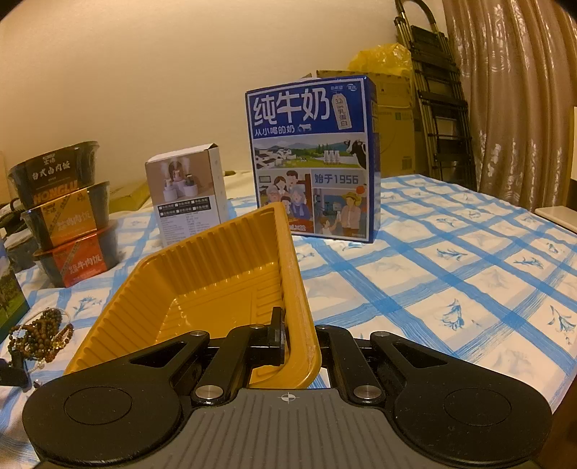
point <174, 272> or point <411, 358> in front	Point <411, 358>
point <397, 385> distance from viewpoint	61 mm
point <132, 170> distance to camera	1116 mm
